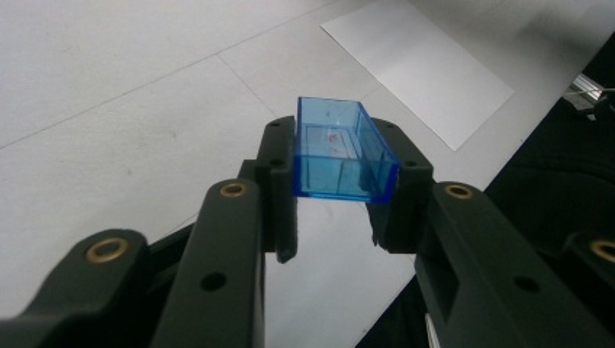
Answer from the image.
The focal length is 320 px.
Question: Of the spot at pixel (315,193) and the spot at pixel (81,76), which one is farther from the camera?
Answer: the spot at pixel (81,76)

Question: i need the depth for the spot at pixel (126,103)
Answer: approximately 0.194 metres

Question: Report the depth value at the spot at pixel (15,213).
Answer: approximately 0.154 metres

